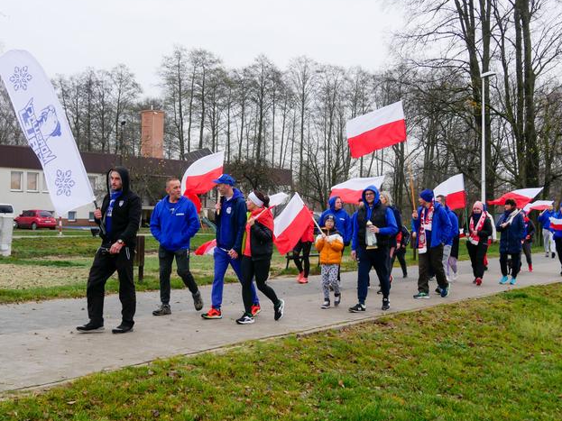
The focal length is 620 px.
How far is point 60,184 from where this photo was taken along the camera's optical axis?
23.1 feet

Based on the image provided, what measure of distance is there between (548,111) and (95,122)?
4392cm

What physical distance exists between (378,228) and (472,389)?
3.18 m

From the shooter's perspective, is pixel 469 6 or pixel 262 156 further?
pixel 262 156

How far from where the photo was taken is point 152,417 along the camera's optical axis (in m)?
4.66

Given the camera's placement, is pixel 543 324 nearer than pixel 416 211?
Yes

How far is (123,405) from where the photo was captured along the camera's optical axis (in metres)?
4.76

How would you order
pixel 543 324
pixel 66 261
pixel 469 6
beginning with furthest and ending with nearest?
pixel 469 6 > pixel 66 261 > pixel 543 324

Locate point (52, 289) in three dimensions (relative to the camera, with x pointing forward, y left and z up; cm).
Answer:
(1060, 389, -135)

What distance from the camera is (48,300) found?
974cm

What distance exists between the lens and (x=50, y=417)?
4404mm

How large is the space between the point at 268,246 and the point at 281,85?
46.0m

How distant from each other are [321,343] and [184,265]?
2351 mm

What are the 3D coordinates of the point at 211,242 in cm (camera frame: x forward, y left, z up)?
(1242, 139, -65)

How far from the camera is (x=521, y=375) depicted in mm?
6993

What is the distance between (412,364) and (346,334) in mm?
991

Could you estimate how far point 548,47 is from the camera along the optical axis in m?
29.2

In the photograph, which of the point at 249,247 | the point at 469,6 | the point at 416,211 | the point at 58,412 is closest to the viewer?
the point at 58,412

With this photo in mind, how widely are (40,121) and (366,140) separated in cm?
731

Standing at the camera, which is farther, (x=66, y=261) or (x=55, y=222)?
(x=55, y=222)

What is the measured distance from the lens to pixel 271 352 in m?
6.41

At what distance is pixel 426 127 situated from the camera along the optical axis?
30394mm

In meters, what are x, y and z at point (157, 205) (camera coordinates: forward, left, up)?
(8.46, 1.68, 0.06)
